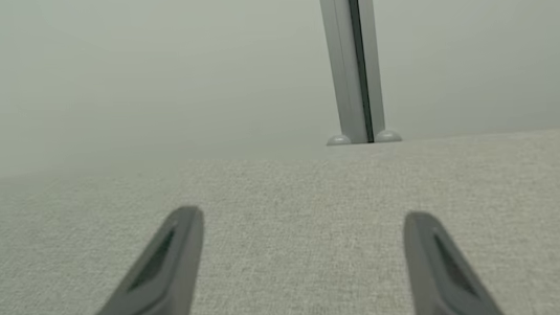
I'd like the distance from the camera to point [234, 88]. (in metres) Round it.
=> 0.74 metres
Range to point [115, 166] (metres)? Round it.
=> 0.50 metres
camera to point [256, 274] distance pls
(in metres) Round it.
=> 0.29 metres
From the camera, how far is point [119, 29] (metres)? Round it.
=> 0.74 metres
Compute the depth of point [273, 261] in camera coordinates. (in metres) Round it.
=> 0.29 metres
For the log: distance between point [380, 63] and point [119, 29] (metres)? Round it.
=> 0.37 metres
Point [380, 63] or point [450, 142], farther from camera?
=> Point [380, 63]
